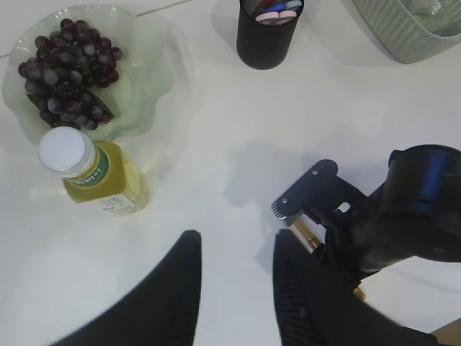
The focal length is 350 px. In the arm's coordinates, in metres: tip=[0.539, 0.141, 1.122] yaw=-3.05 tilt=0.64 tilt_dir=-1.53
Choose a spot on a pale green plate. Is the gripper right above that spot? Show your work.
Pale green plate: at (155, 86)
Spot straight below the gripper: (222, 257)
Gap right in the picture ≈ -0.099 m
Gap up in the picture ≈ 0.231 m
Picture right, in the arm's axes = (cos(yaw), sin(yaw)) = (cos(-3.05), sin(-3.05)) = (-0.996, -0.091)
Picture up, in the arm's axes = (-sin(yaw), cos(yaw)) = (0.091, -0.996)
Move = gap right × picture right + gap up × picture up = -0.099 × (-0.996, -0.091) + 0.231 × (0.091, -0.996) = (0.120, -0.221) m
New position = tip + move = (0.539, 0.141) + (0.120, -0.221) = (0.659, -0.080) m
Distance to move = √(0.120² + (-0.221)²) = 0.251 m
Lined up (within 0.02 m)? 0.251 ≥ 0.02, so no
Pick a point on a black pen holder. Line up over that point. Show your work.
Black pen holder: at (268, 37)
Spot straight below the gripper: (222, 257)
Gap right in the picture ≈ 0.052 m
Gap up in the picture ≈ 0.272 m
Picture right, in the arm's axes = (cos(yaw), sin(yaw)) = (cos(-3.05), sin(-3.05)) = (-0.996, -0.091)
Picture up, in the arm's axes = (-sin(yaw), cos(yaw)) = (0.091, -0.996)
Move = gap right × picture right + gap up × picture up = 0.052 × (-0.996, -0.091) + 0.272 × (0.091, -0.996) = (-0.027, -0.276) m
New position = tip + move = (0.539, 0.141) + (-0.027, -0.276) = (0.512, -0.135) m
Distance to move = √((-0.027)² + (-0.276)²) = 0.277 m
Lined up to begin with (within 0.02 m)? 0.277 ≥ 0.02, so no
